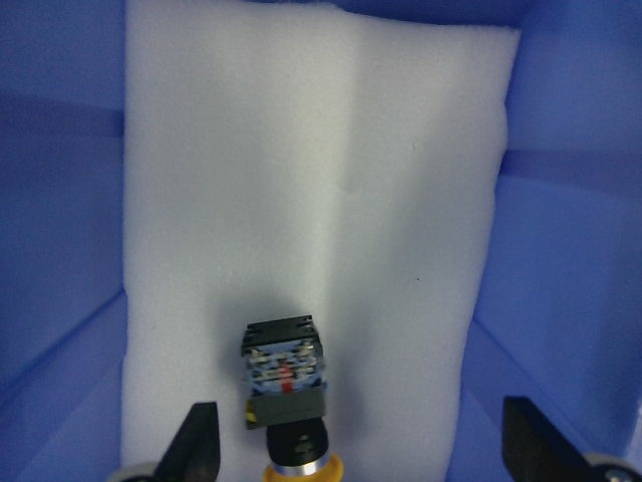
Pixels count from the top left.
Alignment to the foam located at (x=315, y=146), two components please: lateral and vertical.
Options: left by 1 inch; down by 4 inches | left by 1 inch; up by 4 inches
Answer: left by 1 inch; up by 4 inches
How much does the wrist need to advance for the fingertips to be even with the foam located at (x=315, y=146)?
Options: 2 inches | 3 inches | 1 inch
Answer: 3 inches
